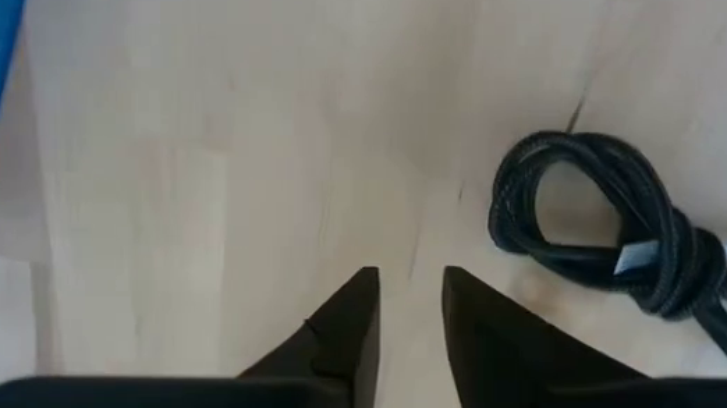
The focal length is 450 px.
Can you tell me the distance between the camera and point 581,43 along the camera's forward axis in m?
0.178

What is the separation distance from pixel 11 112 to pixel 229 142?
107 mm

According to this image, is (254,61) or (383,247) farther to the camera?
(383,247)

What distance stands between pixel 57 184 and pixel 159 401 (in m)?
0.235

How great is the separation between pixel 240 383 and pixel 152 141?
0.201 meters

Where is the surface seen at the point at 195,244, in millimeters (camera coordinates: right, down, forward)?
(-85, 20, 228)

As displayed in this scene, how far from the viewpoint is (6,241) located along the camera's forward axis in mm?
239

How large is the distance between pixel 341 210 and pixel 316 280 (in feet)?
0.133

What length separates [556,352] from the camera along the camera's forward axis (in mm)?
66

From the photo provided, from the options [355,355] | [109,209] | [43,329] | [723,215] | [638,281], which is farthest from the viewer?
[43,329]

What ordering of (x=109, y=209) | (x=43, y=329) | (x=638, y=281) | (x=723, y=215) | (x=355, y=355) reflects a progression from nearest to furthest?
(x=355, y=355) < (x=638, y=281) < (x=723, y=215) < (x=109, y=209) < (x=43, y=329)

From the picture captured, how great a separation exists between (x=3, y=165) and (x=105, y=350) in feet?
0.373

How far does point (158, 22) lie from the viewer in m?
0.192

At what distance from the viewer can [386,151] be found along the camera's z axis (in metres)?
0.201

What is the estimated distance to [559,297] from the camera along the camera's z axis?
217 millimetres

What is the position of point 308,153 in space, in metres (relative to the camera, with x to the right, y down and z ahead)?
(-0.025, -0.023, 0.205)

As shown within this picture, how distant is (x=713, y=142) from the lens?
7.30 inches

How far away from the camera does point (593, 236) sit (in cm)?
20.2

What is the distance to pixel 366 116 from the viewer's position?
197 mm

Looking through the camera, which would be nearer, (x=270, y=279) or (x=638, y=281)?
(x=638, y=281)

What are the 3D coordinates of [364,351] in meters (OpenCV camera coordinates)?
(0.000, 0.023, 0.071)

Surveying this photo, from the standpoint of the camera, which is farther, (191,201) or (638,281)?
(191,201)

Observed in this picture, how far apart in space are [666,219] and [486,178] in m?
0.070
